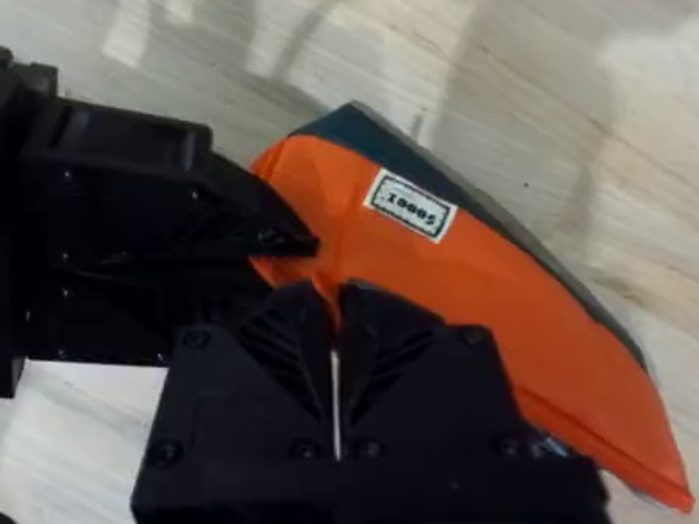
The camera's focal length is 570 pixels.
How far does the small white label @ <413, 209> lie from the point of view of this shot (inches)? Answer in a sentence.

It's roughly 9.5 inches from the lens.

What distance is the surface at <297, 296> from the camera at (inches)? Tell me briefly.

6.6 inches from the camera.

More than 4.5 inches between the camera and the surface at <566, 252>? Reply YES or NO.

YES

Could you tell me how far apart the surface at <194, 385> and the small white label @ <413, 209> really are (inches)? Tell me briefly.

approx 5.5 inches

